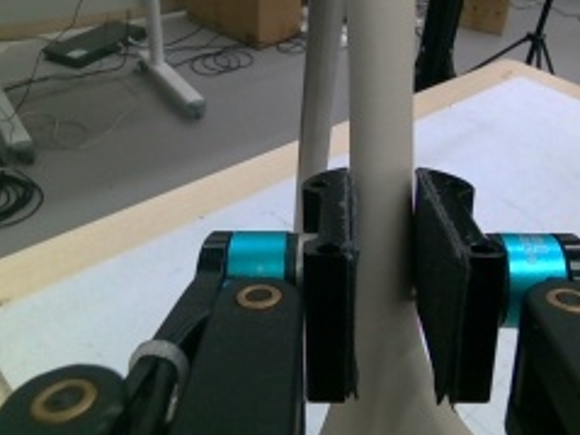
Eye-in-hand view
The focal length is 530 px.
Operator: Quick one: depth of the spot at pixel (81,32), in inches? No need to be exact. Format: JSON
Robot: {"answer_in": 94}
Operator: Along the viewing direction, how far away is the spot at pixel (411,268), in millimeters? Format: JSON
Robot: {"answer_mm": 108}
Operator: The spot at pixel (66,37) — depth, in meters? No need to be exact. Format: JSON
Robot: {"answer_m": 2.32}
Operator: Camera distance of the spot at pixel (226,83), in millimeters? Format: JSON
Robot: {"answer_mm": 2139}
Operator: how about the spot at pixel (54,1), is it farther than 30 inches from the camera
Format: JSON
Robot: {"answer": true}
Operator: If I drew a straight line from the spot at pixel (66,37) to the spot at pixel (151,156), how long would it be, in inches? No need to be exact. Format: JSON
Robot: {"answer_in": 39}
